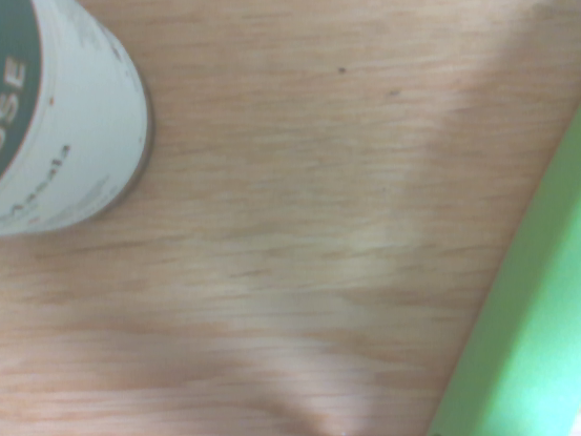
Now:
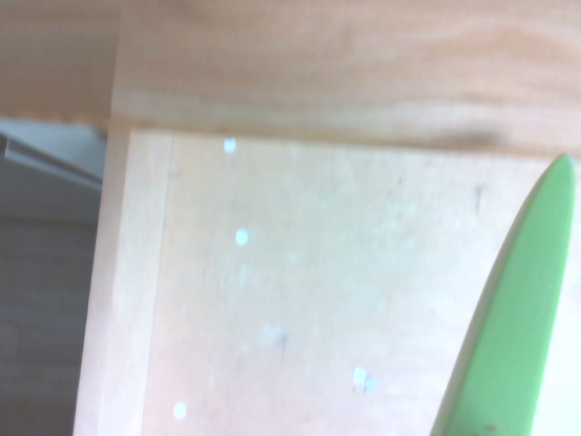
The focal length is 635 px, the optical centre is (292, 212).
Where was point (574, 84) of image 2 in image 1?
out of view
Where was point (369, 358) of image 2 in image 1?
out of view
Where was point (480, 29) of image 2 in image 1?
out of view
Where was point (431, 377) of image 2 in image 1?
out of view
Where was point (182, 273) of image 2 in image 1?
out of view
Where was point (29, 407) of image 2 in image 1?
out of view
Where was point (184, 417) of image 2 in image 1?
out of view
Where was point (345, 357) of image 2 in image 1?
out of view
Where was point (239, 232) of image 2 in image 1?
out of view
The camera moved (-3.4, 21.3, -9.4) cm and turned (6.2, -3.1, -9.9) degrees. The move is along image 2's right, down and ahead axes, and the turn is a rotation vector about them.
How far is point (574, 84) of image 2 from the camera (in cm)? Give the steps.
Match in image 1: out of view, so can't triangulate
Estimated depth ≈ 22.8 cm
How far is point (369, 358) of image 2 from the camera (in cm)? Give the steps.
Match in image 1: out of view, so can't triangulate
Estimated depth ≈ 41.9 cm
